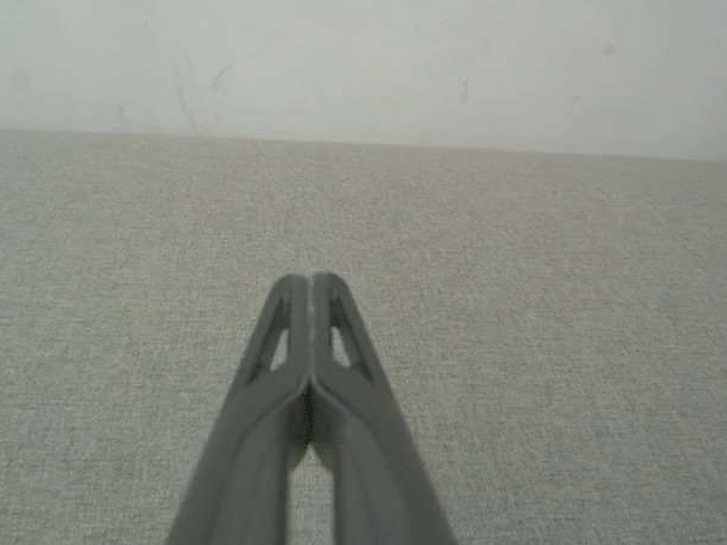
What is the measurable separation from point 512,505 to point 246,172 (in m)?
0.250

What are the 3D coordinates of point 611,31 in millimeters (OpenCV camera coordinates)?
(226, -222, 537)

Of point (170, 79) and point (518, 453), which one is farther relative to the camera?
point (170, 79)

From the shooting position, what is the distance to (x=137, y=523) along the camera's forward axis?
0.179m

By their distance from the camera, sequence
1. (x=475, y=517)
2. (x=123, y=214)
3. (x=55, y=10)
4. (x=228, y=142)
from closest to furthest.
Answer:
(x=475, y=517) < (x=123, y=214) < (x=228, y=142) < (x=55, y=10)

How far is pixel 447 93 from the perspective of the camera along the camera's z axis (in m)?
0.562

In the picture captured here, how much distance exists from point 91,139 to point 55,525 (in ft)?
0.969

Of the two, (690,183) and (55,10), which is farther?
(55,10)

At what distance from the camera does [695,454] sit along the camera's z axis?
0.725 ft

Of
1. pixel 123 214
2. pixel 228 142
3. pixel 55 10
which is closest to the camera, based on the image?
pixel 123 214

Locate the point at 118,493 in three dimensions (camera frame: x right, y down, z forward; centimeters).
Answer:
(-7.8, 7.1, 18.5)

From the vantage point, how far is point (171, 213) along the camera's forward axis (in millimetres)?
315

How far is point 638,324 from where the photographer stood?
274 mm

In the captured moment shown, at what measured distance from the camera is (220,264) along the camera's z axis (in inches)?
11.02

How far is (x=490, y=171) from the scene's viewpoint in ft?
1.307

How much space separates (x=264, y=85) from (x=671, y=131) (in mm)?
411

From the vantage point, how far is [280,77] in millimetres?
543

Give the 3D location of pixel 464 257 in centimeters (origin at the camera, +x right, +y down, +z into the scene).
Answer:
(5.1, -0.8, 30.4)

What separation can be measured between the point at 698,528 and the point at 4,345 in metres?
0.262

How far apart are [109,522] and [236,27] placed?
0.450 metres

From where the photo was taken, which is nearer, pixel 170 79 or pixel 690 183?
pixel 690 183

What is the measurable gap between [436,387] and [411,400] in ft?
0.041

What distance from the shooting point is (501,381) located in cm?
23.8
